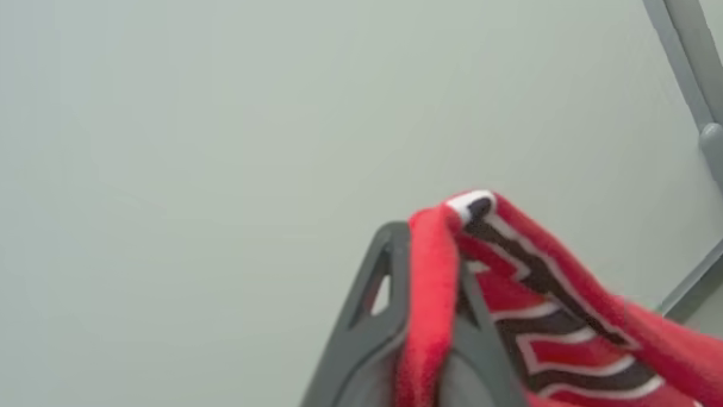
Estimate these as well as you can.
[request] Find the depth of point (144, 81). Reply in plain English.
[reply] 528 millimetres from the camera.
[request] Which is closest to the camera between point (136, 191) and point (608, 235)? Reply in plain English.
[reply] I'd say point (136, 191).
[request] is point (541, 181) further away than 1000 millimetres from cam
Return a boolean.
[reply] False
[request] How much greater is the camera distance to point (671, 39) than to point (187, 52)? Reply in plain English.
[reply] Point (671, 39) sits 181 millimetres further back.
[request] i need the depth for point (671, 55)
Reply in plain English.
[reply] 721 millimetres from the camera.
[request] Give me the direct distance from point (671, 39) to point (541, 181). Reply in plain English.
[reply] Around 254 millimetres, point to point.
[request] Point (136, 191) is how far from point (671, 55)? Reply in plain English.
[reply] It's about 648 millimetres.
